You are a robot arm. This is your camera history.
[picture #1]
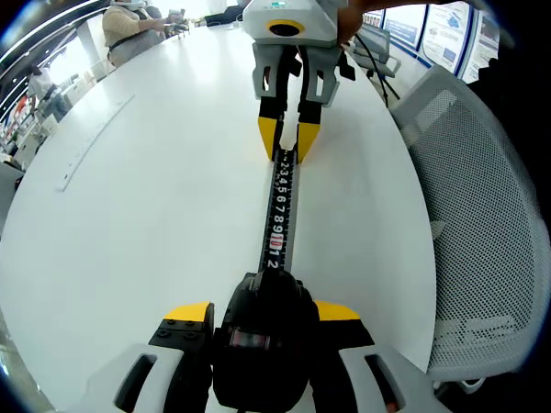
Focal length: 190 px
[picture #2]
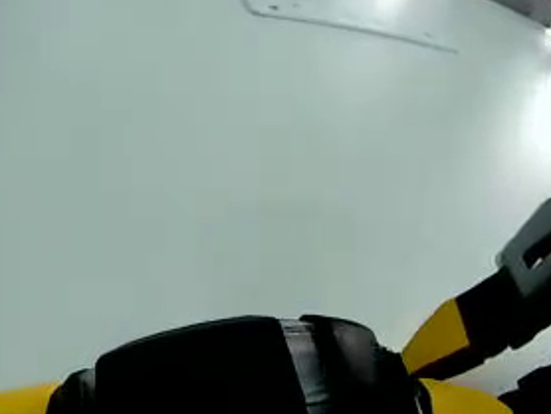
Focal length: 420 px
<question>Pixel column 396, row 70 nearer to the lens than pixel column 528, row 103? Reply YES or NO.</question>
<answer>YES</answer>
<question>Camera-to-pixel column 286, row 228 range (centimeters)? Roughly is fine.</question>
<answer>22</answer>
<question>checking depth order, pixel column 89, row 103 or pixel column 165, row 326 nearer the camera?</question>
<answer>pixel column 165, row 326</answer>
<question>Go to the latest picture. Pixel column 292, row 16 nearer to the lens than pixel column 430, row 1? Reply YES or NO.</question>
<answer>YES</answer>
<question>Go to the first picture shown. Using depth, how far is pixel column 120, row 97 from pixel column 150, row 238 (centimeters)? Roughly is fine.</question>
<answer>52</answer>
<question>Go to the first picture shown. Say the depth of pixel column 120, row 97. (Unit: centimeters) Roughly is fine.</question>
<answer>37</answer>
